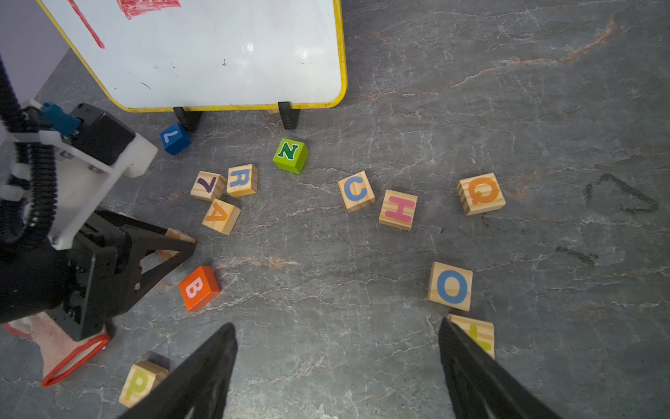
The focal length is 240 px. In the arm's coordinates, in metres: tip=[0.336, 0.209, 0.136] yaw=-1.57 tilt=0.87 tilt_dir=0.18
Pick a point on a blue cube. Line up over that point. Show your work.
Blue cube: pixel (175, 140)
Where the gripper would land: (366, 322)
Gap right in the picture ≈ -0.235 m
Gap up in the picture ≈ 0.197 m
Picture right, in the arm's axes = (cos(yaw), sin(yaw)) = (cos(-1.57), sin(-1.57)) = (0.001, -1.000)
Picture up, in the arm's axes = (-sin(yaw), cos(yaw)) = (1.000, 0.001)
Move = gap right × picture right + gap up × picture up = -0.235 × (0.001, -1.000) + 0.197 × (1.000, 0.001) = (0.197, 0.235) m
Goal = tip + move = (0.336, 0.209) + (0.197, 0.235) = (0.533, 0.444) m
Length of the move = √(0.197² + 0.235²) = 0.307 m
Lined up to begin with (within 0.02 m)? 0.307 ≥ 0.02, so no
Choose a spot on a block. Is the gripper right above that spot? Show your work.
Block: pixel (480, 192)
Where the gripper would land: (366, 322)
Gap right in the picture ≈ 0.107 m
Gap up in the picture ≈ 0.101 m
Picture right, in the arm's axes = (cos(yaw), sin(yaw)) = (cos(-1.57), sin(-1.57)) = (0.001, -1.000)
Picture up, in the arm's axes = (-sin(yaw), cos(yaw)) = (1.000, 0.001)
Move = gap right × picture right + gap up × picture up = 0.107 × (0.001, -1.000) + 0.101 × (1.000, 0.001) = (0.101, -0.107) m
Goal = tip + move = (0.336, 0.209) + (0.101, -0.107) = (0.437, 0.102) m
Length of the move = √(0.101² + (-0.107)²) = 0.147 m
Lined up (within 0.02 m)? 0.147 ≥ 0.02, so no
